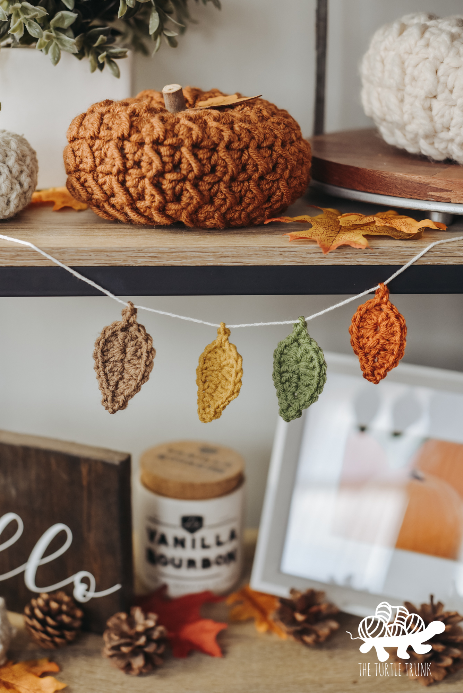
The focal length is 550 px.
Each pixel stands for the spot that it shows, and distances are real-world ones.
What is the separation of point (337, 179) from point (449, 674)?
54 cm

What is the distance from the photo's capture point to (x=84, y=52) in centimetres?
52

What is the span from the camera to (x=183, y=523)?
681 millimetres

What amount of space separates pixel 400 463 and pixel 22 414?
20.5 inches

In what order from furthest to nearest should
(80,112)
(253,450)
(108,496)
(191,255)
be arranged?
(253,450) > (108,496) > (80,112) > (191,255)

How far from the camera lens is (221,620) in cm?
69

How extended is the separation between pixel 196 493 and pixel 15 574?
0.79 feet

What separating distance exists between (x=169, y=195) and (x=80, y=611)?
0.50 metres

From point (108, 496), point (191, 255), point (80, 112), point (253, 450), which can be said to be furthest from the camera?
point (253, 450)

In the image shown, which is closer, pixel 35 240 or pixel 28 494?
pixel 35 240

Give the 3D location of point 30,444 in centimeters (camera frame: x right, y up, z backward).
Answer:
(-23, -11, -64)

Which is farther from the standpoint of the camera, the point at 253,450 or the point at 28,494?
the point at 253,450

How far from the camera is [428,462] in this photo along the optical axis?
2.27 feet

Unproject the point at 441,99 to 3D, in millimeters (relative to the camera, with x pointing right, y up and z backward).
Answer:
(173, 204, -454)

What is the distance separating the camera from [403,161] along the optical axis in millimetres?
515

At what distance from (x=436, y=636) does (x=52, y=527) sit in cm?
46

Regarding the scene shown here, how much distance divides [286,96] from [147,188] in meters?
0.36

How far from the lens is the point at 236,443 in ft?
2.73

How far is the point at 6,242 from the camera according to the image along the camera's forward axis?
16.7 inches

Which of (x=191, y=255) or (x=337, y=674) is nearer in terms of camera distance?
(x=191, y=255)

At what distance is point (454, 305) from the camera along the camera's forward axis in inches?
30.4

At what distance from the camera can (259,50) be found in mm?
670

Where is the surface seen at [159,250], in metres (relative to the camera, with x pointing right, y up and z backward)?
(-0.06, 0.07, -0.42)
